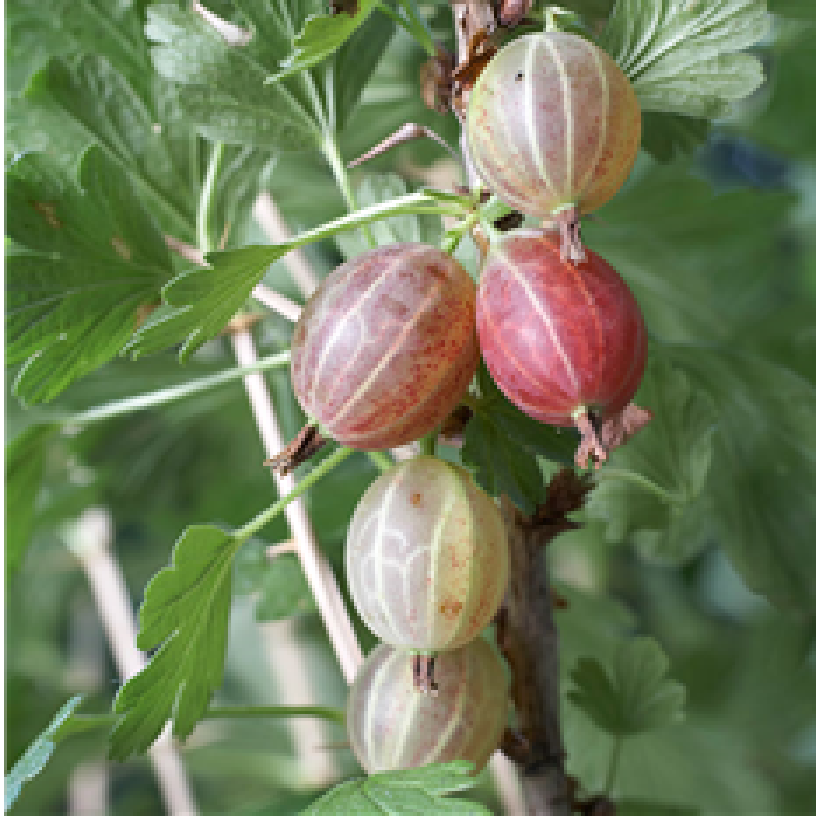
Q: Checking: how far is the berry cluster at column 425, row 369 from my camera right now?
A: 18.6 cm.
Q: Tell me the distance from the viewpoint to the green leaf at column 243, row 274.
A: 20.0 cm.
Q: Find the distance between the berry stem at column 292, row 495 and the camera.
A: 20.8 cm.
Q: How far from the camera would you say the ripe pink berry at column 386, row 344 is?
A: 18.4 cm.
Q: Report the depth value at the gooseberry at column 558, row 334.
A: 17.4 cm.
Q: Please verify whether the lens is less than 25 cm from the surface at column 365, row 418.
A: Yes.
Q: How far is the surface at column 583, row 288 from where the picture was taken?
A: 17.7 cm.
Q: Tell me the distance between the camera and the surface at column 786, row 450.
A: 27.8 cm.
